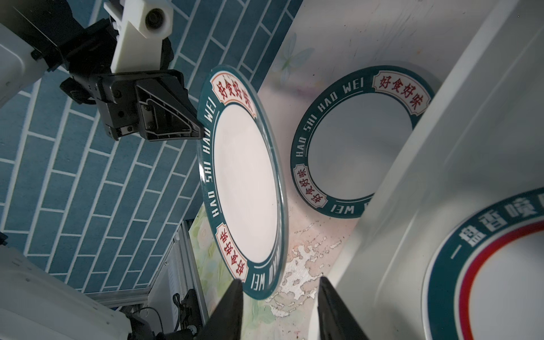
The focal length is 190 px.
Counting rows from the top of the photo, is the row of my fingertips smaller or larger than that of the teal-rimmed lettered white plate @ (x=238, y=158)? larger
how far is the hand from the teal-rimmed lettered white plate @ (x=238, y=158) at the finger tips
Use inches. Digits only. 4.2
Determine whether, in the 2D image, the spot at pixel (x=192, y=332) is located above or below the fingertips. below
